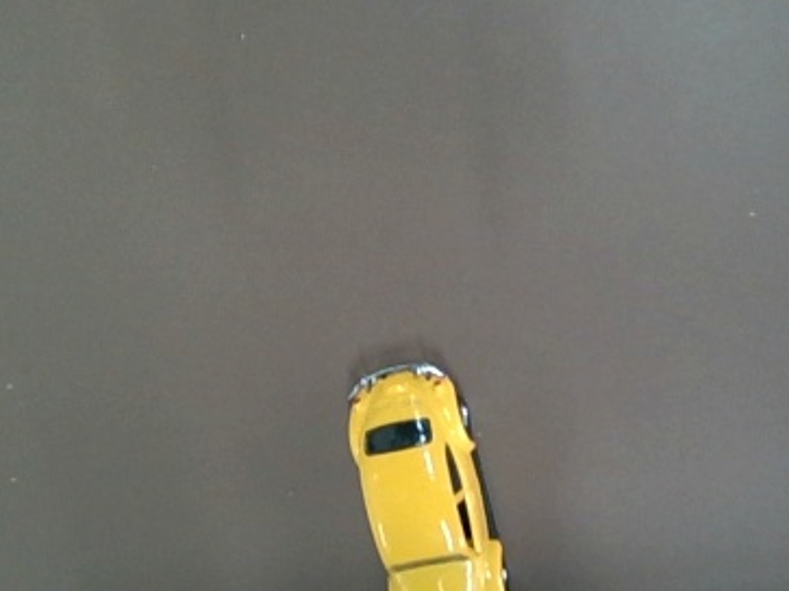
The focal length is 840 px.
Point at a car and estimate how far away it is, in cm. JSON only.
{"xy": [427, 507], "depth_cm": 31.4}
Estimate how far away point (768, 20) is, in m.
0.293
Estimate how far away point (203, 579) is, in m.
0.369
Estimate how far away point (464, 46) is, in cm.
31.0
